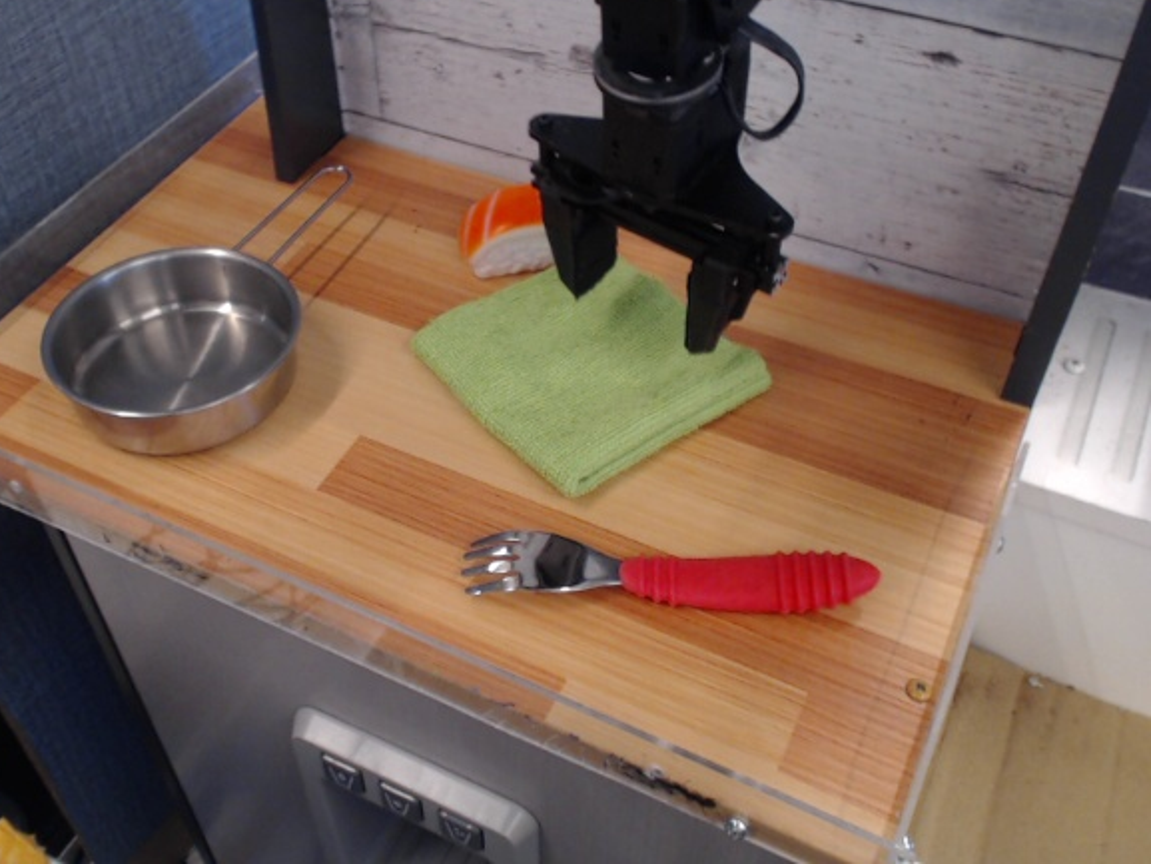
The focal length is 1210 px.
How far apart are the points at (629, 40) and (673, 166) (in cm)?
4.5
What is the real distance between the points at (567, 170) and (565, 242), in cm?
2.8
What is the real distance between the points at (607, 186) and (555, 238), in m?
0.029
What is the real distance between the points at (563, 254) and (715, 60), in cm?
10.4
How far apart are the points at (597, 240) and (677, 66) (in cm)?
10.5
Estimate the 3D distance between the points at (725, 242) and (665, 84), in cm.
6.2
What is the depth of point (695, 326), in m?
0.432
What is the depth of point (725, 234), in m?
0.406
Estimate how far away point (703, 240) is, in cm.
41.5
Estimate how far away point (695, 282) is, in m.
0.415
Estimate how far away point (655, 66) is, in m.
0.369
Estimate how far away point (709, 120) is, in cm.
39.8
